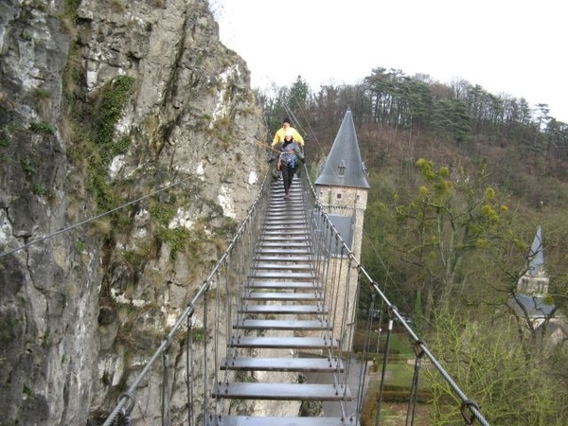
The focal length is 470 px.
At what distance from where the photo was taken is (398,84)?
49594 millimetres

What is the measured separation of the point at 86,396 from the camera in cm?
639

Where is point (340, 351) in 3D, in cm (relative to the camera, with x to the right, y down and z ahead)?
(43, 105, 354)

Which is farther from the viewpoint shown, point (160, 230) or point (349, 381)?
point (349, 381)

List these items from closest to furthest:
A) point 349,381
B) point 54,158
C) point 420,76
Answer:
point 54,158 < point 349,381 < point 420,76

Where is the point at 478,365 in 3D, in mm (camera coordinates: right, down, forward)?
(4992, 3923, 11961)

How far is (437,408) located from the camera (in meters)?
11.8

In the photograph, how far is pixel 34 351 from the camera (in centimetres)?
501

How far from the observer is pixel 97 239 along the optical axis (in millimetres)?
7016

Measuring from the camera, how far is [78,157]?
688cm

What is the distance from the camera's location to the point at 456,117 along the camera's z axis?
46.5 meters

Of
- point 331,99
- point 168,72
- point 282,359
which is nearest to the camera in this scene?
point 282,359

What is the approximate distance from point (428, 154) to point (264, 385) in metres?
43.8

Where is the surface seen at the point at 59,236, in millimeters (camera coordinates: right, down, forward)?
(-2796, 288, 5797)

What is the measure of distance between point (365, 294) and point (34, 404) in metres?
22.3

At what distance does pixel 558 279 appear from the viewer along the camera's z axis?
48.5 ft

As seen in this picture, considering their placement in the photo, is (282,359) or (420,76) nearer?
(282,359)

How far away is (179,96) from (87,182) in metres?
2.75

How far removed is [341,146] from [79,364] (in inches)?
824

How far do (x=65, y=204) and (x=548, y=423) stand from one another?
37.8 feet

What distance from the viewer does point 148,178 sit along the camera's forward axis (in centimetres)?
823

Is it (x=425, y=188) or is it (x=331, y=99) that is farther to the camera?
(x=331, y=99)

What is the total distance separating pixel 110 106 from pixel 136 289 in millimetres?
3086
